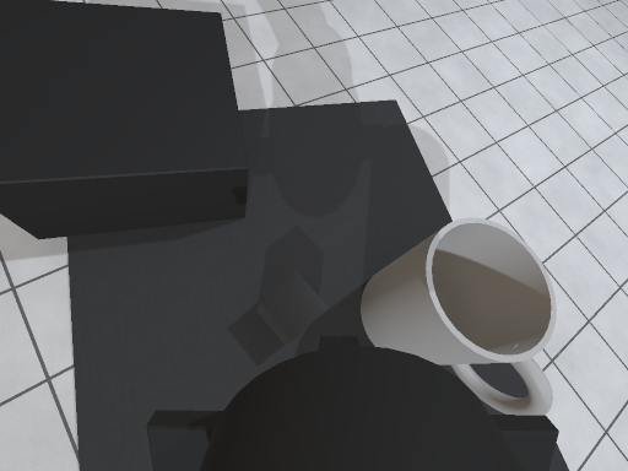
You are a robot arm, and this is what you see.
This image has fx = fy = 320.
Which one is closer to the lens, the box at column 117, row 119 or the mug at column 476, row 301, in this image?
box
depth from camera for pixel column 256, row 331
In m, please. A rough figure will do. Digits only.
0.20
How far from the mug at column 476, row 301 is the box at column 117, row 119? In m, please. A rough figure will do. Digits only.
0.23
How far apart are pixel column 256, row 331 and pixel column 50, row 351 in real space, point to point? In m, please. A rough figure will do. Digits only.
0.11
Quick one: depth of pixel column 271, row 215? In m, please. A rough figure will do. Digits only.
0.24
